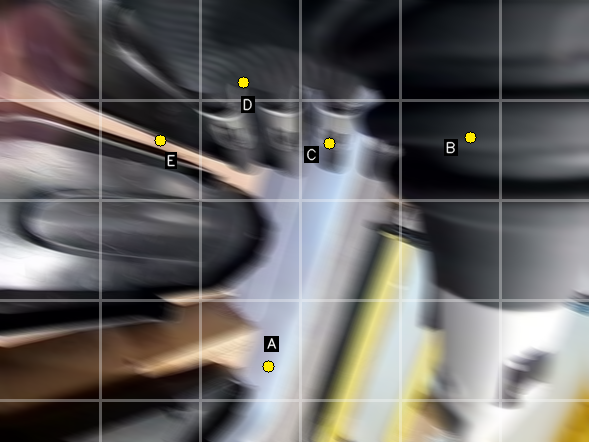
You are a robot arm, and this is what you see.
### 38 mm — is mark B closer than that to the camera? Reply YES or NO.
NO.

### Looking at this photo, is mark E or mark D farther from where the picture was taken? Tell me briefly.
The farther one is mark E.

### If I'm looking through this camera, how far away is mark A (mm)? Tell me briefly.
Around 410 mm.

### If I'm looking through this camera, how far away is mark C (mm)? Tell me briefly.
Looks like 160 mm.

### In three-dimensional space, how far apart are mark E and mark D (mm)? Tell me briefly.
Around 227 mm.

